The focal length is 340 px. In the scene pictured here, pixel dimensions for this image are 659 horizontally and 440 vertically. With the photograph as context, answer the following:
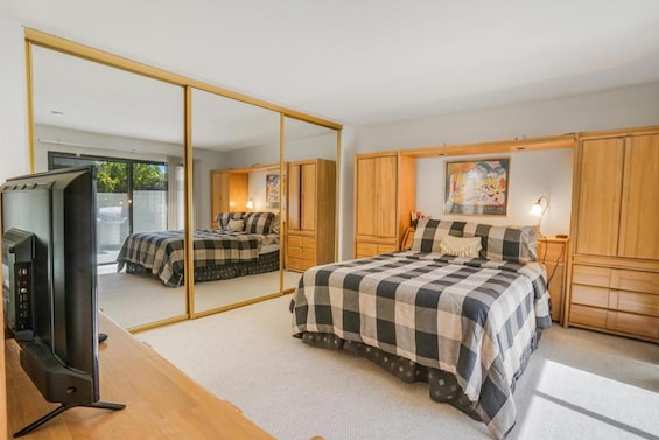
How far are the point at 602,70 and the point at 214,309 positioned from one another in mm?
4319

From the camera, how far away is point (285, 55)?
9.06 ft

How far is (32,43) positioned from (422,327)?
3378 mm

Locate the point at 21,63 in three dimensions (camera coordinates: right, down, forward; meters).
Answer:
(-2.10, -1.07, 2.46)

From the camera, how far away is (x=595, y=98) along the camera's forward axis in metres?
3.37

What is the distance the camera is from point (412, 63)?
2.84 m

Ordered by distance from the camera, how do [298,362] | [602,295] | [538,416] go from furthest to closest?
[602,295], [298,362], [538,416]

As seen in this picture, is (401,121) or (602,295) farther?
(401,121)

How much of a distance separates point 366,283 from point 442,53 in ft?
6.08

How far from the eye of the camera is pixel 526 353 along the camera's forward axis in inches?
98.8

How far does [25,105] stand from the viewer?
2.49 metres

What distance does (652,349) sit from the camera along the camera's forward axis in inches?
110

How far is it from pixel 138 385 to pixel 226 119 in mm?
3469

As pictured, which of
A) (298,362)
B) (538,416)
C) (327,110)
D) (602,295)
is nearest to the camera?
(538,416)

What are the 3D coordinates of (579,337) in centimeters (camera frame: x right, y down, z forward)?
(232, 109, 304)

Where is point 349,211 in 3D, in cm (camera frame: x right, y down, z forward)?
(32, -12, 534)

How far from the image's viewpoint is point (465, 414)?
6.48 feet

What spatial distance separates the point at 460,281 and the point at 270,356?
1591mm

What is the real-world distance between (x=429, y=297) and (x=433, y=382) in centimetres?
53

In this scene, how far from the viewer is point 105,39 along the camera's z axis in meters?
2.61

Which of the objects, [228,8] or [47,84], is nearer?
[228,8]

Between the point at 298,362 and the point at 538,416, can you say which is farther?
the point at 298,362

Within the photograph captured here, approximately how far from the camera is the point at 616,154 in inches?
118
